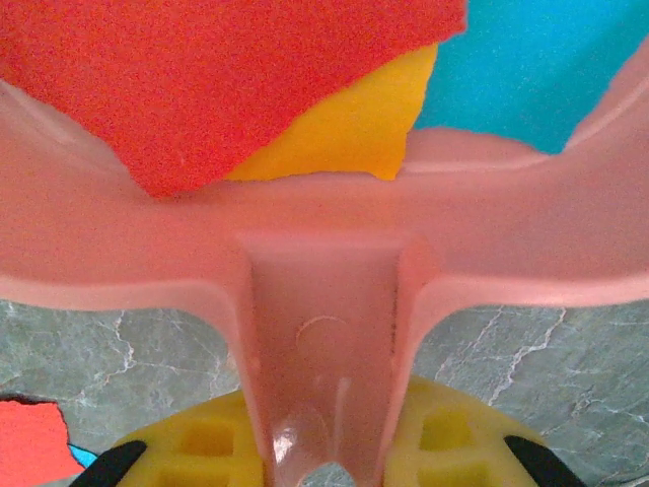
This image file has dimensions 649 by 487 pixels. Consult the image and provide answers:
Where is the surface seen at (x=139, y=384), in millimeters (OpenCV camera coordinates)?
(-54, 42, 119)

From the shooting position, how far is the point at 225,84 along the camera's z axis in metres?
0.066

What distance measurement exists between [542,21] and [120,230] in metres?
0.076

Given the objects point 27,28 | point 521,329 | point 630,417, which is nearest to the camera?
point 27,28

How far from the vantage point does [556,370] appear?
123mm

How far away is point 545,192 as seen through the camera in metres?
0.072

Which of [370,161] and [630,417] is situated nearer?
[370,161]

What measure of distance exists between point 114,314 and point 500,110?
10.1cm

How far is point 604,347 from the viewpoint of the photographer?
0.117 metres

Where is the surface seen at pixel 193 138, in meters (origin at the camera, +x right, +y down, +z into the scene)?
(-0.022, -0.019, 0.070)

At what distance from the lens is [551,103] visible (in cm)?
7.2

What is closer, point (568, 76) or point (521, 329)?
point (568, 76)

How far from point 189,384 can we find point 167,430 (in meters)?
0.055

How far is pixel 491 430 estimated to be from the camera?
6.6 centimetres

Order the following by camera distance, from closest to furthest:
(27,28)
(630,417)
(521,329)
(27,28) < (521,329) < (630,417)

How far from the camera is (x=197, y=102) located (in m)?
0.067

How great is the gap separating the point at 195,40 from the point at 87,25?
0.016 meters

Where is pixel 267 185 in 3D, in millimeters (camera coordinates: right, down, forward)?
(-10, -11, 77)

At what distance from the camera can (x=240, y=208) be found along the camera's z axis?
0.238ft

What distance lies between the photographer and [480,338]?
112mm

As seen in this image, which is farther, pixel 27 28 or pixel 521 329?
pixel 521 329

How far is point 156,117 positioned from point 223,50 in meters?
0.016
